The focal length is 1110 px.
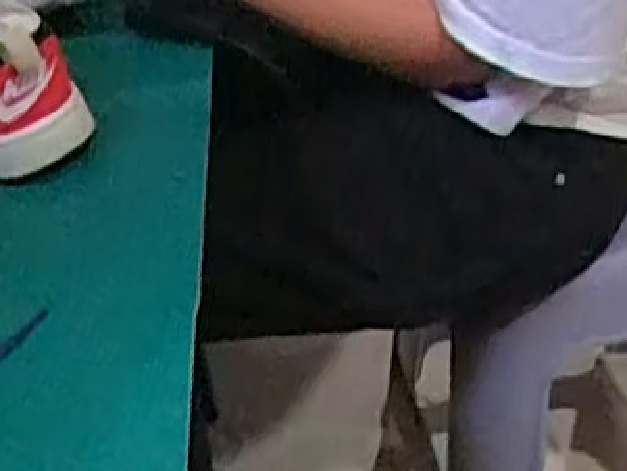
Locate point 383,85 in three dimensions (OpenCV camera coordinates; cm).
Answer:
(5.2, -11.2, 82.8)

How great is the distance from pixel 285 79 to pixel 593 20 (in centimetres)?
22.8

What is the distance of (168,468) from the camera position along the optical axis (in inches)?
18.46

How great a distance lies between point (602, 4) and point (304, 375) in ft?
2.818

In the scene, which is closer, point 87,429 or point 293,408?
point 87,429

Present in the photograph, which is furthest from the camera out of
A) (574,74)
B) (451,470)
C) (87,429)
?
(451,470)

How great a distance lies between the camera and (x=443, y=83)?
0.830 meters

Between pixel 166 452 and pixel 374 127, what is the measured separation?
1.469 feet

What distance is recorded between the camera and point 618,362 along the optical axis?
1393 millimetres

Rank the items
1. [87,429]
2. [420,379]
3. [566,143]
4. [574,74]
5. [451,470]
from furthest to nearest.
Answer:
[420,379] → [451,470] → [566,143] → [574,74] → [87,429]

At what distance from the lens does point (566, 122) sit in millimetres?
845

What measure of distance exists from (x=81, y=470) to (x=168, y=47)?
0.396 metres

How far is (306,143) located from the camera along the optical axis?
34.65 inches

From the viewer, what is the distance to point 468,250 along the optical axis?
0.971 metres

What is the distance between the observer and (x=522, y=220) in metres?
0.936

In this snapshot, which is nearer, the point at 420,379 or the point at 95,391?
the point at 95,391

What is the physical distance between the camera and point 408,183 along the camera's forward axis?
3.003 feet

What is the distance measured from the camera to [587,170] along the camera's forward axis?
888 millimetres

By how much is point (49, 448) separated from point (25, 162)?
0.711 ft

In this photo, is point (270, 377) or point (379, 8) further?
point (270, 377)

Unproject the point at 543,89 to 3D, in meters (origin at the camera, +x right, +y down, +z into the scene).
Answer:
(0.165, -0.105, 0.795)

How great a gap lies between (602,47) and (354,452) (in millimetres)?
904

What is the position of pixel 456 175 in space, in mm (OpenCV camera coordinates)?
(116, -48, 898)
